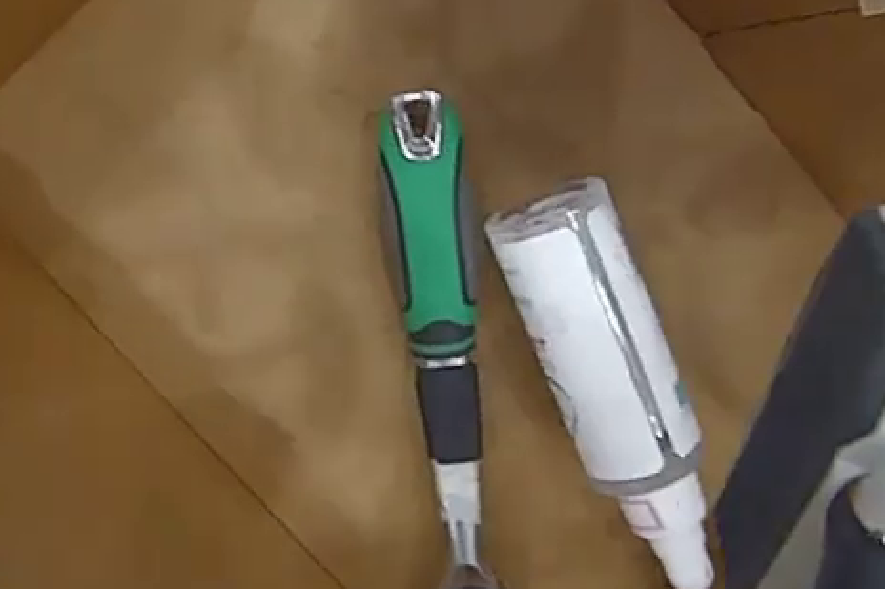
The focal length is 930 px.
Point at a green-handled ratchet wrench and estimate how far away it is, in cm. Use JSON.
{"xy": [435, 283], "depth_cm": 29.0}
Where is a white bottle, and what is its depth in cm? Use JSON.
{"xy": [597, 361], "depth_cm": 27.3}
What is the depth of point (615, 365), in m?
0.272
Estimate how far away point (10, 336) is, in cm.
26.7
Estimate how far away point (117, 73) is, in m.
0.305
